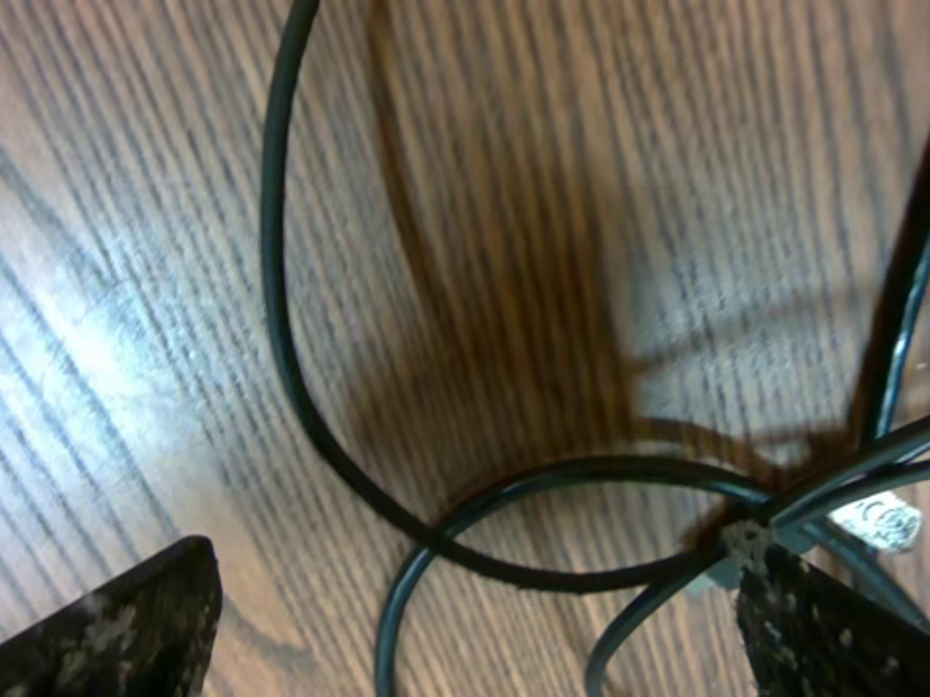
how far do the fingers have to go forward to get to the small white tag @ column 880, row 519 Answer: 2.9 cm
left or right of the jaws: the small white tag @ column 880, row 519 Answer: Right
